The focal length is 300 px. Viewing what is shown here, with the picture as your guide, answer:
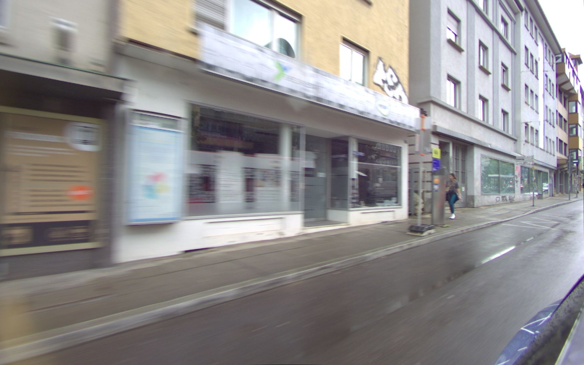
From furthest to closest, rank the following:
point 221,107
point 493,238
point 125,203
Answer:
point 493,238 > point 221,107 > point 125,203

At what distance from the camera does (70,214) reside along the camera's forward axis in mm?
4494

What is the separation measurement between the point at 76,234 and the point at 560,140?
147 ft

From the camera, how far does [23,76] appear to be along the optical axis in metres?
3.79

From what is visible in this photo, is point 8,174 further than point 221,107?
No

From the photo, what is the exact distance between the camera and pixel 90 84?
401 centimetres

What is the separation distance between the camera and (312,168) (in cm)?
1021

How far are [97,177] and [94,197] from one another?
0.31 meters

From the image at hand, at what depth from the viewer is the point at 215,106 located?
19.8 feet

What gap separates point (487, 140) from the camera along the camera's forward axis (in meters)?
16.9

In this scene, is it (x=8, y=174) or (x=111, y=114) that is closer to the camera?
(x=8, y=174)

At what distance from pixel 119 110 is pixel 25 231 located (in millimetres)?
2088

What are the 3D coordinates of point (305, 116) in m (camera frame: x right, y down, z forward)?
(0.45, -1.54, 7.78)

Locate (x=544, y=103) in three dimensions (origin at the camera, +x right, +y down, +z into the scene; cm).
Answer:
(2216, -627, 2616)

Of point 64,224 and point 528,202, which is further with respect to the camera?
point 528,202

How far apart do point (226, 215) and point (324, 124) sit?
3710mm

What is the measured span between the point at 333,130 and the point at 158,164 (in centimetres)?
494

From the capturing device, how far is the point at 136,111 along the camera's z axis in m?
4.91

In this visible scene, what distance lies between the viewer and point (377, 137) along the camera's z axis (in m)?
9.90

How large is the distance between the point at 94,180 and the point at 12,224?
43.6 inches

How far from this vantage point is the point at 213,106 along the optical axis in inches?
238

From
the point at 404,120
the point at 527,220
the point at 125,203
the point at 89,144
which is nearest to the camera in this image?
the point at 89,144

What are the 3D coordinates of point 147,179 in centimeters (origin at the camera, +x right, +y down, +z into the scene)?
(-235, 1, 506)
